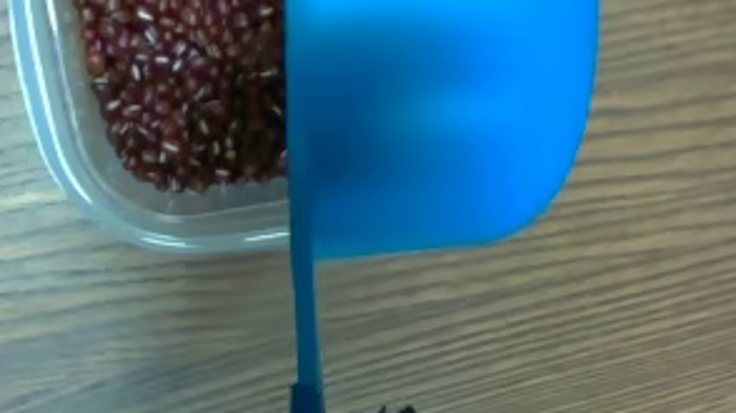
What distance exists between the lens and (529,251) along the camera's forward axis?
1.076 ft

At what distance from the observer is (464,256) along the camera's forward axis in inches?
12.68

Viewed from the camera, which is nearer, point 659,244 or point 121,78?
point 121,78

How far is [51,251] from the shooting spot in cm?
28.4

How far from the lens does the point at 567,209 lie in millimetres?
329

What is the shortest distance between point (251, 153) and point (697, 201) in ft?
0.63

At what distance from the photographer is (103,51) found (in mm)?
246

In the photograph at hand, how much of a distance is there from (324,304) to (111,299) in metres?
0.08

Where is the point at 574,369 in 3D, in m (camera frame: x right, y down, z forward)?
(0.085, 0.067, 0.340)

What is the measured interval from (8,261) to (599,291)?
0.23 m

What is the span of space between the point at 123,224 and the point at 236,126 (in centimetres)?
6.0

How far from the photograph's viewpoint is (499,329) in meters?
0.33

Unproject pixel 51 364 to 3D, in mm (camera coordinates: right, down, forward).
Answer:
(-114, 57, 290)

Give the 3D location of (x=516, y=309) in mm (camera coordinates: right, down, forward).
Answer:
(59, 41, 330)

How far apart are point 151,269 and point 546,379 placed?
0.17 m

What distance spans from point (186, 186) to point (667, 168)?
0.20m

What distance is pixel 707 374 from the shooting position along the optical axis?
13.99 inches

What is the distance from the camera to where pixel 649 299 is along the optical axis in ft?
1.13

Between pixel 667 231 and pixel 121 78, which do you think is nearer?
pixel 121 78

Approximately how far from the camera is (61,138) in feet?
0.69
